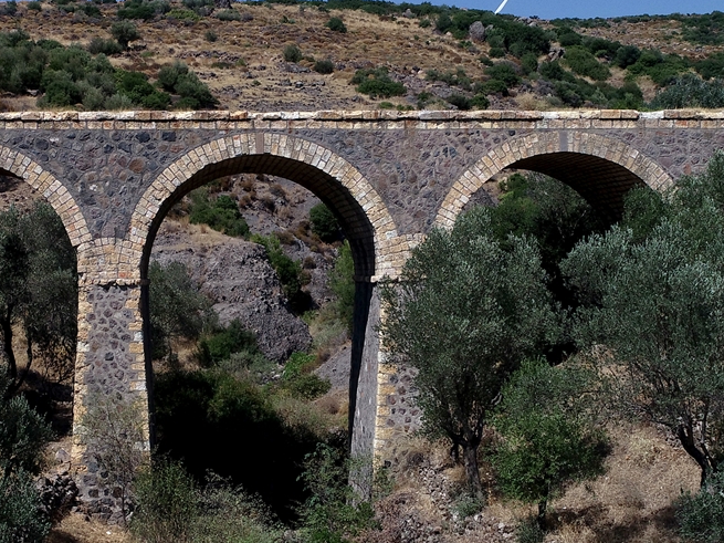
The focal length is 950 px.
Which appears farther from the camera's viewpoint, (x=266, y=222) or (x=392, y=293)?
(x=266, y=222)

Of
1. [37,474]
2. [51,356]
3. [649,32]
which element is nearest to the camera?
[37,474]

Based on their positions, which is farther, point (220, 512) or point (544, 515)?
point (220, 512)

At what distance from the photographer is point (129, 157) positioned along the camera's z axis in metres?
15.1

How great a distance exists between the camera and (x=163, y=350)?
23904mm

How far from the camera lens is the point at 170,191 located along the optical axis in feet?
49.8

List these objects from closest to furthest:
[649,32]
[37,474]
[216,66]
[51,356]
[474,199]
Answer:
[37,474], [51,356], [474,199], [216,66], [649,32]

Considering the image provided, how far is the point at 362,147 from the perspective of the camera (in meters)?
15.8

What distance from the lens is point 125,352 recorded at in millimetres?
14671

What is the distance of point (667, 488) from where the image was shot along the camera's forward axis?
12330 millimetres

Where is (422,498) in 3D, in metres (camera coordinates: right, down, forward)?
(0.90, 3.39, 14.38)

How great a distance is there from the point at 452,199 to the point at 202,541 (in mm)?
6754

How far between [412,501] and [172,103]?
25.6 m

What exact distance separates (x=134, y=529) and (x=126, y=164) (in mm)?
5737

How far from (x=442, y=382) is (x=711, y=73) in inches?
1542

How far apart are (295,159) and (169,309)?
1033 cm

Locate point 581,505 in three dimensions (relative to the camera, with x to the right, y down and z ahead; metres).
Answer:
(2.80, 3.01, 12.55)

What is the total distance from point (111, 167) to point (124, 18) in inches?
1496

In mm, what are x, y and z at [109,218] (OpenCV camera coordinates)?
(-4059, -858, 15011)

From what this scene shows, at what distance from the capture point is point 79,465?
14.4 meters

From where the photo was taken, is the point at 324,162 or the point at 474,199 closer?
the point at 324,162

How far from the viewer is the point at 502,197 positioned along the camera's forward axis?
1294 inches

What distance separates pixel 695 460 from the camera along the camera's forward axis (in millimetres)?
11581
